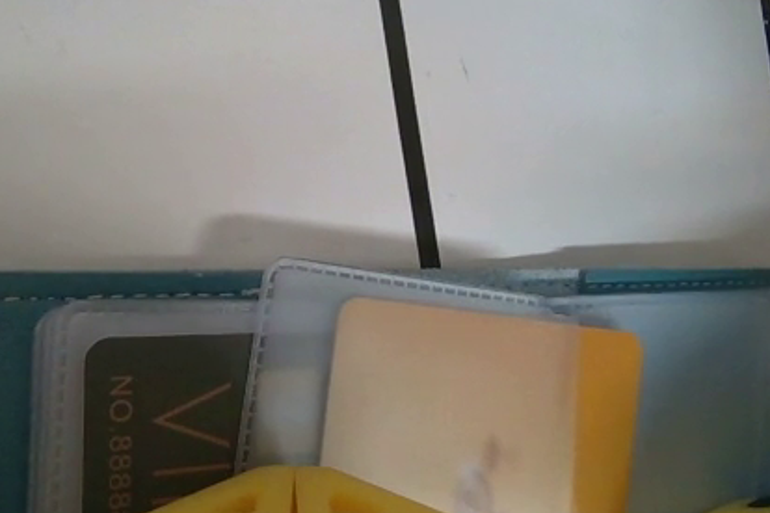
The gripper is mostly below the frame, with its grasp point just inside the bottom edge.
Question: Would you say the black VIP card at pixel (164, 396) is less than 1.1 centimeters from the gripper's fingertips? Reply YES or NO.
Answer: NO.

